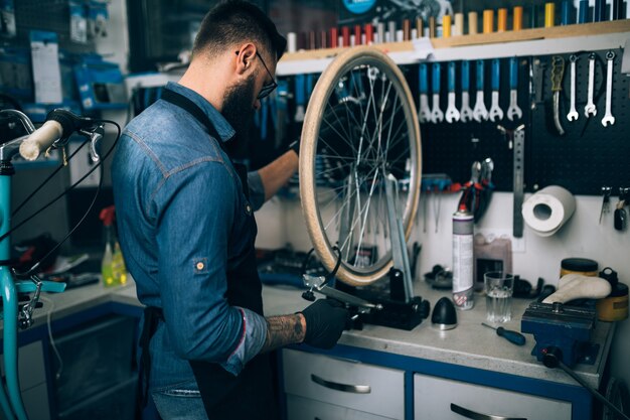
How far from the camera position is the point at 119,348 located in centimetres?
240

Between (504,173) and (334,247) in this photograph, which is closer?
(334,247)

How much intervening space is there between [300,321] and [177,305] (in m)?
0.38

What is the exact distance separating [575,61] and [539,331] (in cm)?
101

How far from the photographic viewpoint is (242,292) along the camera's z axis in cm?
132

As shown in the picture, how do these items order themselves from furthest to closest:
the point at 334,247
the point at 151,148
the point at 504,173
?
the point at 504,173, the point at 334,247, the point at 151,148

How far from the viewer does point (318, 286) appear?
1422 millimetres

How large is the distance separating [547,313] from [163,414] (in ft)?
3.33

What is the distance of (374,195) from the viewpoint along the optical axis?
223 cm

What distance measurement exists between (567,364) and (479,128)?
1.00m

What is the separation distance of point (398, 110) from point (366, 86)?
0.16 meters

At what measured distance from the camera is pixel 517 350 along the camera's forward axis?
1.45 m

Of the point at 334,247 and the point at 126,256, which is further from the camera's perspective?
the point at 334,247

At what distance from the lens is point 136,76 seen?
2861 millimetres

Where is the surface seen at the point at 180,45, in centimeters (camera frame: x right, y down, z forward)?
(-75, -92, 300)

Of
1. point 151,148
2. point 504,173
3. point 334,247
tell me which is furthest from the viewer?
point 504,173

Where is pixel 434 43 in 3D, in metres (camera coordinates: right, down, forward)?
(0.46, -0.64, 2.07)

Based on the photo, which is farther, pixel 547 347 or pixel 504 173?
pixel 504 173

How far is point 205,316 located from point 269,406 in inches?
18.6

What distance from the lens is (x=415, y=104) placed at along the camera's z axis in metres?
2.12

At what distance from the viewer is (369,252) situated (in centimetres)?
219

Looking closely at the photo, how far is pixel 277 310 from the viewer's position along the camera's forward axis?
6.15 ft

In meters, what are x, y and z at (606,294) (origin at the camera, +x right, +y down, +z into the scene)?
(0.87, 0.25, 1.59)
